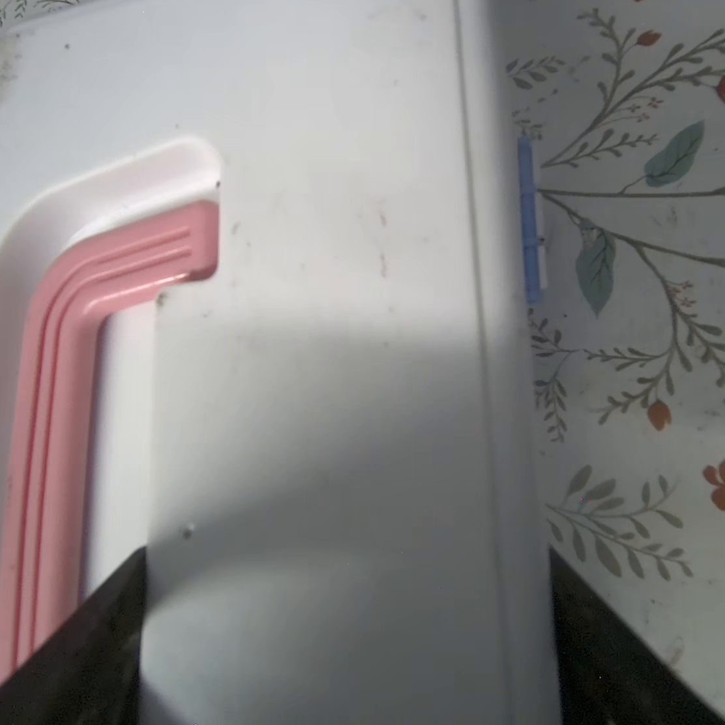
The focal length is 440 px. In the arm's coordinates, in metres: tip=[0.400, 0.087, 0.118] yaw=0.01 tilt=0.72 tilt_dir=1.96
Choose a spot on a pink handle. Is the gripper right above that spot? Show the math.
Pink handle: pixel (111, 272)
Going straight down, the gripper lands at: (342, 574)
Error right in the picture ~ -0.049 m
Error up in the picture ~ 0.061 m
Picture right, in the arm's axes = (cos(yaw), sin(yaw)) = (cos(0.01), sin(0.01)) = (1.000, 0.010)
Picture up, in the arm's axes = (-sin(yaw), cos(yaw)) = (-0.010, 1.000)
Move = error right * picture right + error up * picture up = -0.049 * (1.000, 0.010) + 0.061 * (-0.010, 1.000) = (-0.050, 0.061) m
Target = tip + move = (0.400, 0.087) + (-0.050, 0.061) = (0.350, 0.148) m
Length of the move = sqrt((-0.050)**2 + 0.061**2) = 0.079 m
Lined up (within 0.02 m)? 0.079 >= 0.02, so no
